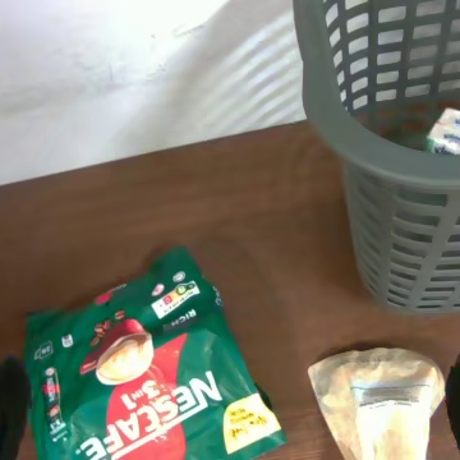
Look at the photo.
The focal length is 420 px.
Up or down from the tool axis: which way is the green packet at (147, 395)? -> down
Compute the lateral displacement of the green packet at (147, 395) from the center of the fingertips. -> 88 millimeters to the left
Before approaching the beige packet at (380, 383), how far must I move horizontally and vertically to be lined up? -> 114 millimeters to the right, 204 millimeters down
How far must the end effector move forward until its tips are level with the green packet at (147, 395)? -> 191 millimeters
